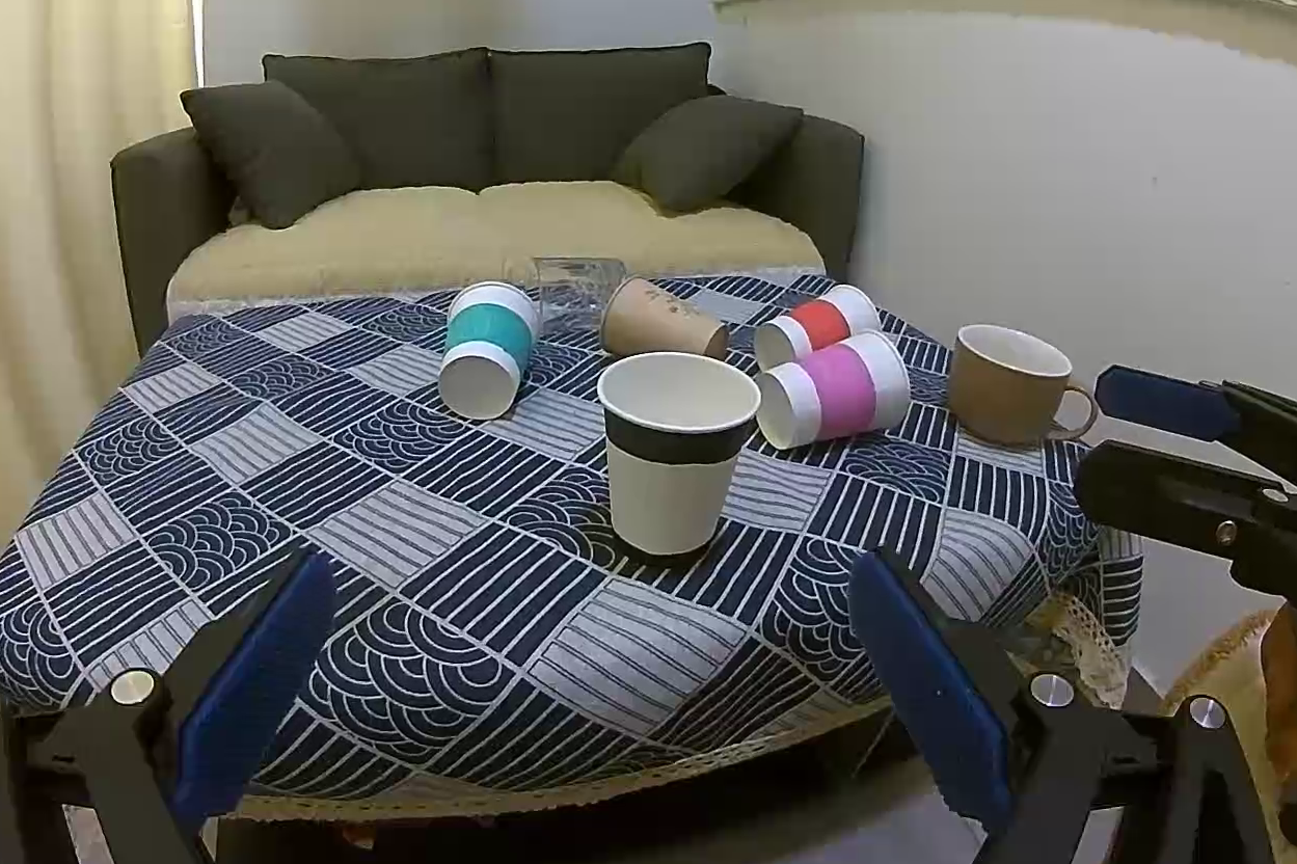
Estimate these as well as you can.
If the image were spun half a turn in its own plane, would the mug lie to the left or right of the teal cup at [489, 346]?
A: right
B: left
B

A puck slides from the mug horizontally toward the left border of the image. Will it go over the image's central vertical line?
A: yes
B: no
A

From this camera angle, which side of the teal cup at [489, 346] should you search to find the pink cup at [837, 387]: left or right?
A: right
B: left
A

